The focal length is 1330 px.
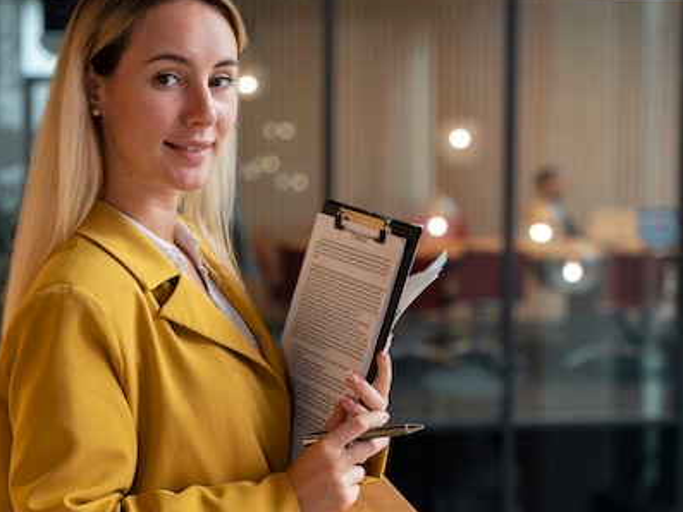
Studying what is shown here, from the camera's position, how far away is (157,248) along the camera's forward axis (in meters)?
1.78

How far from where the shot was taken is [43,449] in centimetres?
156

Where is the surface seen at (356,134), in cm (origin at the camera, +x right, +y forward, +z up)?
(8, 701, 64)

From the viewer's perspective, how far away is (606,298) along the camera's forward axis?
7203 mm

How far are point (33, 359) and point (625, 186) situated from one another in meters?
5.92

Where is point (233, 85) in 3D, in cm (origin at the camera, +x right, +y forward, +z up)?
(-15, 183, 23)

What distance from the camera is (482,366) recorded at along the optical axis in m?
7.19

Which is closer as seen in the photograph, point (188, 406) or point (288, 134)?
point (188, 406)

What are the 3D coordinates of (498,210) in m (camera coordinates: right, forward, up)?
(0.84, 7.13, 0.24)

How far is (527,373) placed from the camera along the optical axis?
7225mm

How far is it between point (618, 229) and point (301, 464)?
5.72m

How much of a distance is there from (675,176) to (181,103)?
19.0 feet

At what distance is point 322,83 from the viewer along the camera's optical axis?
6.95 metres

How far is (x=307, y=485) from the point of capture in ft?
5.57

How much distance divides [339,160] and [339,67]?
0.48 metres

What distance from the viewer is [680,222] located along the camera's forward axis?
7201mm

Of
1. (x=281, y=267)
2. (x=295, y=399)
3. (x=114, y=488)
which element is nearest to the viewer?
(x=114, y=488)

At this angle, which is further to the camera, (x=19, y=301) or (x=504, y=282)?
(x=504, y=282)

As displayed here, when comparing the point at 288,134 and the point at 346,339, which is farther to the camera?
the point at 288,134

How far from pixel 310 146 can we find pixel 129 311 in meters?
5.35

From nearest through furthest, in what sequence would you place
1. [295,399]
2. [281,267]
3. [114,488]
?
[114,488]
[295,399]
[281,267]

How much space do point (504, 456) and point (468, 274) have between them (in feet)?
3.30

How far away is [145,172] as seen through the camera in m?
1.78
